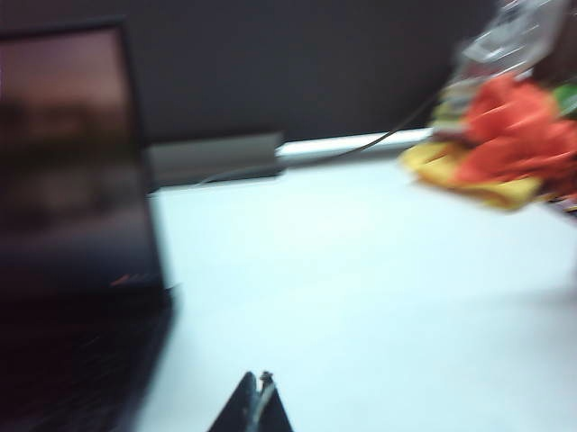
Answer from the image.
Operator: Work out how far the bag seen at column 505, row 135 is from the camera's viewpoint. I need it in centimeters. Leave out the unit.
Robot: 58.5
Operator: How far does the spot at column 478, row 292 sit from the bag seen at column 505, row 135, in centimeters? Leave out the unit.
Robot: 29.9
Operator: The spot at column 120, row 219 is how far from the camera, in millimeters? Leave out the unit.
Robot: 369
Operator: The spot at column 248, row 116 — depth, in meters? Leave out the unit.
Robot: 0.773
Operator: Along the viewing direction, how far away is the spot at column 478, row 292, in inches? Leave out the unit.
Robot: 15.3
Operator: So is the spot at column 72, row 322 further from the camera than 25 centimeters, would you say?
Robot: yes
